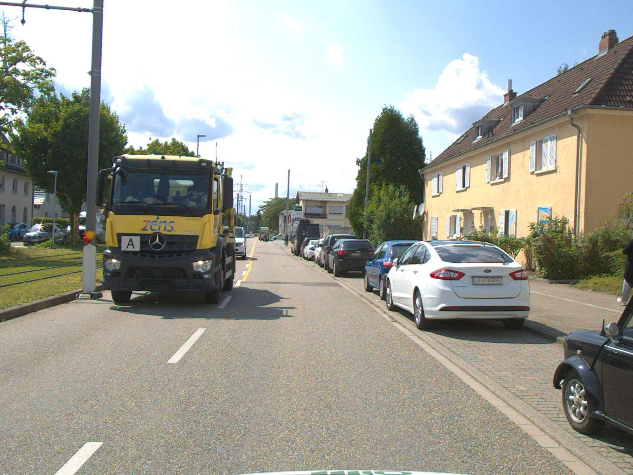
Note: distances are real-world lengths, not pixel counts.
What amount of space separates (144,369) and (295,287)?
12.3 meters

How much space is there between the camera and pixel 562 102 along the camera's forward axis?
28.1 meters

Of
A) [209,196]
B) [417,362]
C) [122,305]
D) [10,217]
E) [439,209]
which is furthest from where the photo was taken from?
[10,217]

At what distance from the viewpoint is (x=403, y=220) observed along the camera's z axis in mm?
50521

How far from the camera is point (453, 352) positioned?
8.63 meters

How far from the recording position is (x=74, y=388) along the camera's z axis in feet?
21.2

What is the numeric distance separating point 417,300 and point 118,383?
6.07m

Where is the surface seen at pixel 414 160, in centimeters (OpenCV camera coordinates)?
(947, -714, 6155)

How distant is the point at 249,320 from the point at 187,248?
286 centimetres

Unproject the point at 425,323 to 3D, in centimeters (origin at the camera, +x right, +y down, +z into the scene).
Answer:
(186, 140, 1087)

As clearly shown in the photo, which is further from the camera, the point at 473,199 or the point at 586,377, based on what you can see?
the point at 473,199

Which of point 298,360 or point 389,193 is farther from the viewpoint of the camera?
point 389,193

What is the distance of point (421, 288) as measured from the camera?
11.3m

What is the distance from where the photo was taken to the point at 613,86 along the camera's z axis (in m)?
24.8

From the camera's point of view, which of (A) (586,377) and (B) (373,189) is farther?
(B) (373,189)

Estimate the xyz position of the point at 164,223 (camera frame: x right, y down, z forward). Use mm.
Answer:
(-3274, -285, 13811)

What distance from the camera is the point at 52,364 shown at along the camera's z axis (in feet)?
24.9

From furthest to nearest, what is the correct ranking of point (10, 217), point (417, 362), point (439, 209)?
point (10, 217), point (439, 209), point (417, 362)

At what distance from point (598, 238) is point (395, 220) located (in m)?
28.9

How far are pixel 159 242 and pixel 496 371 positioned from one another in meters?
8.52

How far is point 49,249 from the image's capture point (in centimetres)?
4017

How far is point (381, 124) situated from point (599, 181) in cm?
3767

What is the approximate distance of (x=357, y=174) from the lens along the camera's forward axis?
62.4 m
